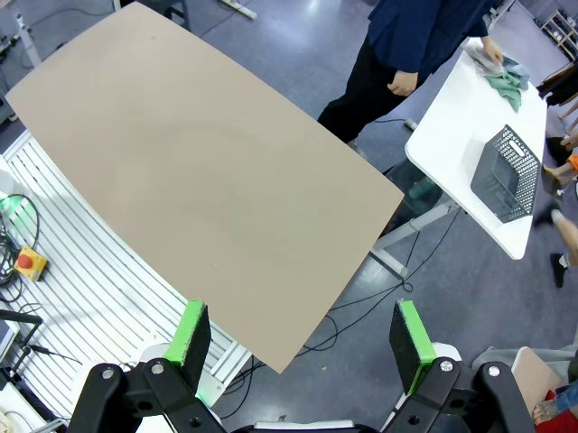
How far does the camera sit from the surface at (449,300)? [m]

~1.841 m

Which is nearest the camera out of the surface at (226,251) and the surface at (400,230)?

the surface at (226,251)

So how far away from us is the surface at (137,178) in this picture? [m]

~0.748 m

Depth to the surface at (25,289), please. [m]

~0.710 m

I need to know if the surface at (309,372) is closer than 3 m to the camera. Yes or no?

yes

How far is the surface at (144,323) from where the picture was taken? [m]

~0.776 m

